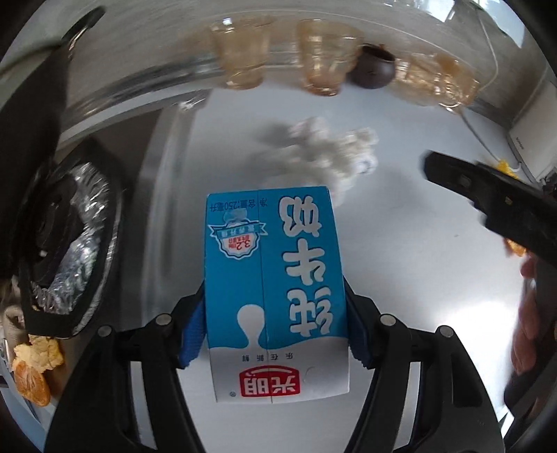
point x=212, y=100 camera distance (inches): 8.9
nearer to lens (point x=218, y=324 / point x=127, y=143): point x=218, y=324
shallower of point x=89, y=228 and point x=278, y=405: point x=278, y=405
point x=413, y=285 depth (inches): 5.8
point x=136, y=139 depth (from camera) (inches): 7.7
